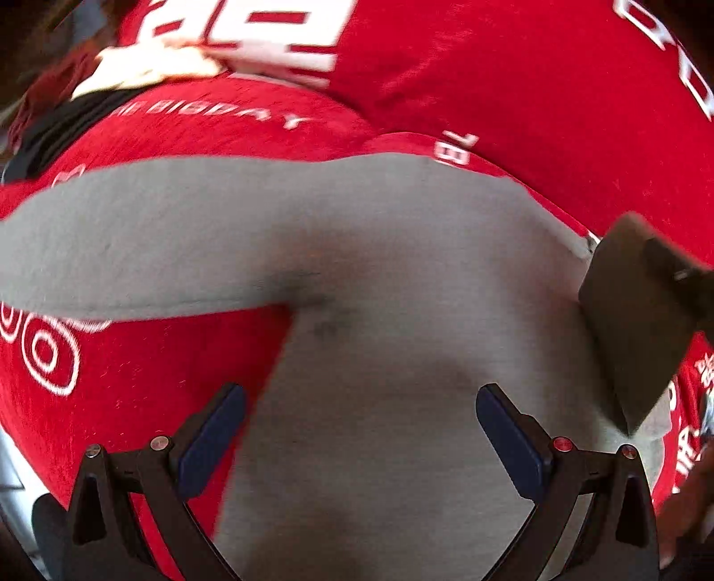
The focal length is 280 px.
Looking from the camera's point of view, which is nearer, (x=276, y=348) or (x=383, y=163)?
(x=276, y=348)

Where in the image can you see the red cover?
(512, 90)

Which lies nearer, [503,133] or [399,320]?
[399,320]

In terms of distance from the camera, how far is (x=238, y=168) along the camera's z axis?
16.2cm

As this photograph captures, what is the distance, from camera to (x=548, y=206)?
24.2 cm

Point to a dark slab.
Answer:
(637,322)

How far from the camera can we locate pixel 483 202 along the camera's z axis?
7.63 inches

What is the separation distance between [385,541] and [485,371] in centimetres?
9.5

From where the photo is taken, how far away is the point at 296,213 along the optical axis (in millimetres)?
154

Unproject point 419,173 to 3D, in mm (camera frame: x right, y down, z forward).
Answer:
(46, -99, 189)

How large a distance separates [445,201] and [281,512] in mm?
210

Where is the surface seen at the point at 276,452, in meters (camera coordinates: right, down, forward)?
(-0.035, 0.063, 0.101)

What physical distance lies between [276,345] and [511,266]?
0.159 metres

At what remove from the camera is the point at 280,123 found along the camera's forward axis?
8.29 inches

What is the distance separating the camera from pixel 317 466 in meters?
0.099

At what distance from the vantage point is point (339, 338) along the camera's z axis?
0.429 ft

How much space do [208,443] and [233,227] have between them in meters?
0.115

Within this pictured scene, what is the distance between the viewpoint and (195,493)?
5.6cm

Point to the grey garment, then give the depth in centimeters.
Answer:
[379,358], 12.7 centimeters

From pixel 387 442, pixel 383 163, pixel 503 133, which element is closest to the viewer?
pixel 387 442
